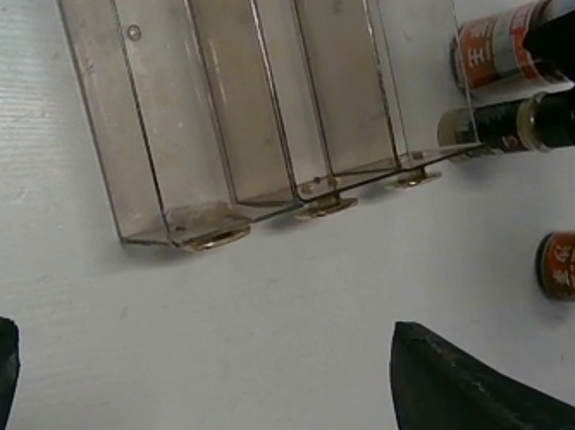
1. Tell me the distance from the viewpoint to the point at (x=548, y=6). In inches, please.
18.9 inches.
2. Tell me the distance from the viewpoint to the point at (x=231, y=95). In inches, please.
16.4 inches.
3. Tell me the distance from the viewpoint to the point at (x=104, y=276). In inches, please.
14.2 inches.
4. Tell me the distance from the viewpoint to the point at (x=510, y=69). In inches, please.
19.9 inches.
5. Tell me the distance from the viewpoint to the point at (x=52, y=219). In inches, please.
13.6 inches.
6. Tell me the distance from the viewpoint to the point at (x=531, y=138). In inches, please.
18.8 inches.
